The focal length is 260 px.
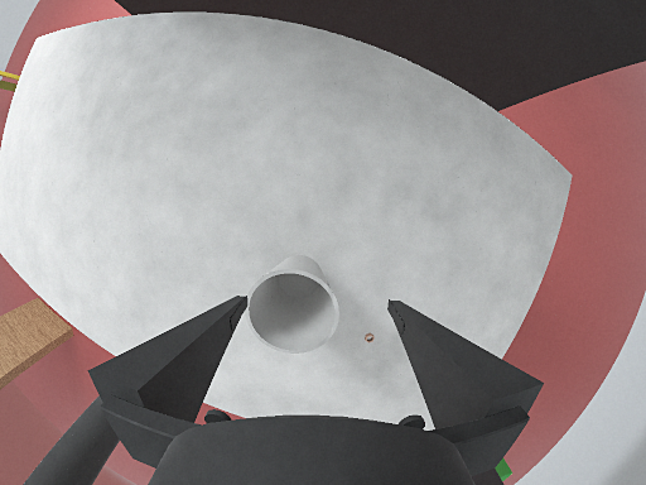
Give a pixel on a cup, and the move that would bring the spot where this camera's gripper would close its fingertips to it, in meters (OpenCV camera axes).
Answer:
(293, 307), offset (-0.026, 0.030, 0.105)

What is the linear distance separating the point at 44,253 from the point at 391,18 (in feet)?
2.495

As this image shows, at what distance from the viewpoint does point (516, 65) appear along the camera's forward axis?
0.982 feet

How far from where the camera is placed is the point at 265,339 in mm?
185

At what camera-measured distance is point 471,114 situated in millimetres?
232

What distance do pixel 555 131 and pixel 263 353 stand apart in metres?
2.008

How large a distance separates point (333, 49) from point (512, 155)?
243 mm

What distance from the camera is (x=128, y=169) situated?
0.236m

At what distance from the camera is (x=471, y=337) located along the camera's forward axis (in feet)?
0.931

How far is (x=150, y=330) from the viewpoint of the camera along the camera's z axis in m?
0.275

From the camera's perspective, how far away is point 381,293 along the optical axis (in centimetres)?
26.8

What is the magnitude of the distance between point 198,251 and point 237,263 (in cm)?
4.7

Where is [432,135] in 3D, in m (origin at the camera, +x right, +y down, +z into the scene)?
(0.115, -0.113, 0.238)

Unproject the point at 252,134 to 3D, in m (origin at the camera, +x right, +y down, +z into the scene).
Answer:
(-0.070, -0.108, 0.235)

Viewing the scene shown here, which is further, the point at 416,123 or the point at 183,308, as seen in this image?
the point at 183,308

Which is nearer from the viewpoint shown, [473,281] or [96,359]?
[473,281]

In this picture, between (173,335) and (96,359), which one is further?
(96,359)

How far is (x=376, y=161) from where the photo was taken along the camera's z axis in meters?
0.243
